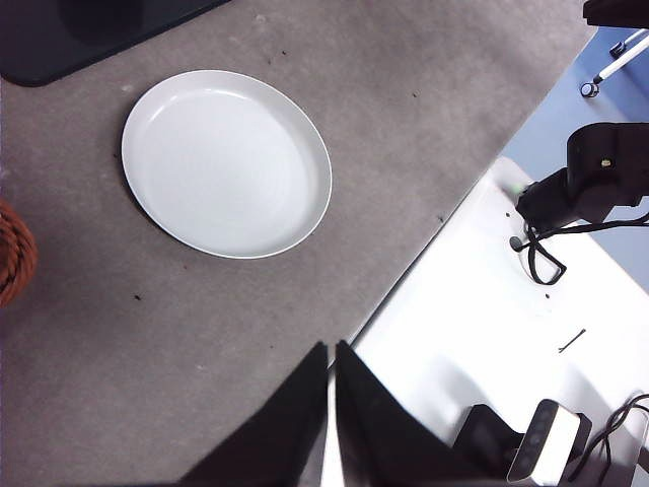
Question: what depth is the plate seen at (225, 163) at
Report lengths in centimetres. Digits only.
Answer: 42.3

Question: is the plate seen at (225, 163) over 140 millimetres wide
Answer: yep

